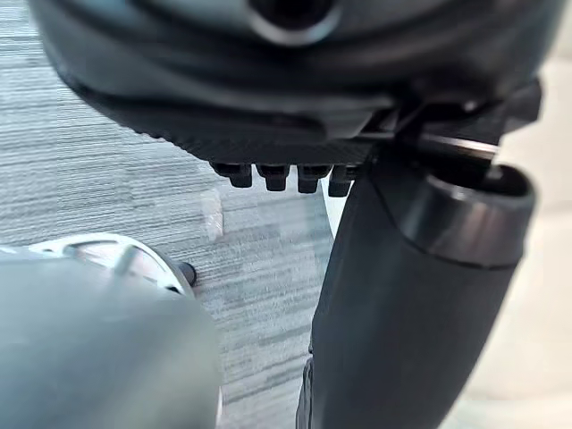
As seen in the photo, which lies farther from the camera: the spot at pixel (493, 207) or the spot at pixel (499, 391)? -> the spot at pixel (499, 391)
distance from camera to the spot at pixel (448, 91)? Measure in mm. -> roughly 45 millimeters
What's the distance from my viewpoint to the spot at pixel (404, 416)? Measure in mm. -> roughly 55 millimeters
